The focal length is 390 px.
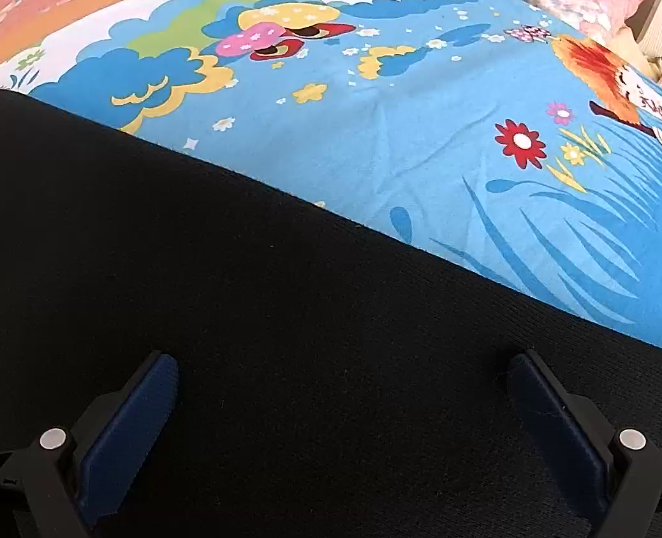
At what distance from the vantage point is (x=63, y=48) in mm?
243

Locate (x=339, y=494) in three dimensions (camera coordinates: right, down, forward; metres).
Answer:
(0.002, 0.061, 0.094)

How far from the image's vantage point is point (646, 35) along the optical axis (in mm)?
423

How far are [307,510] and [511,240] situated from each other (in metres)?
0.128

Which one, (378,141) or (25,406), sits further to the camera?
(378,141)

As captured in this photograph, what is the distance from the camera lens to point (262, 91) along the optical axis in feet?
0.696

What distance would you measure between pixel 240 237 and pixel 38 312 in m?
0.083

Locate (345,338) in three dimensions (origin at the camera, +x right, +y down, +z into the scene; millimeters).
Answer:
(4, 20, 114)

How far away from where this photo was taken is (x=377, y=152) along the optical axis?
0.178 metres

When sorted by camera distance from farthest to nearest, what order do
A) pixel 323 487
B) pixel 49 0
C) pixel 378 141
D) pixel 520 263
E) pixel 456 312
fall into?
pixel 49 0
pixel 378 141
pixel 520 263
pixel 456 312
pixel 323 487

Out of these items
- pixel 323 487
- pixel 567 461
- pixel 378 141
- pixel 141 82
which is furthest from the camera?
pixel 141 82

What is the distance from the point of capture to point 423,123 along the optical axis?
19.1 cm

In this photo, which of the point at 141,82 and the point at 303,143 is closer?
the point at 303,143

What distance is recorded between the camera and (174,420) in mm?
102

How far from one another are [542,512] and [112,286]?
0.513 ft

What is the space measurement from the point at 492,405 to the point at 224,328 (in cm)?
8.3

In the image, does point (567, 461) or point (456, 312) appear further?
point (456, 312)

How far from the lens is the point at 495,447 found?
0.325ft

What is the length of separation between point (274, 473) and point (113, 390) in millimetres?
55

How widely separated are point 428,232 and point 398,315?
1.97 inches

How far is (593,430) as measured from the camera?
0.219 ft

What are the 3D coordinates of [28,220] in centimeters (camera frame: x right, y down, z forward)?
(-13.2, -1.9, 13.3)

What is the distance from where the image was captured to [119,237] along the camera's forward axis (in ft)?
0.424
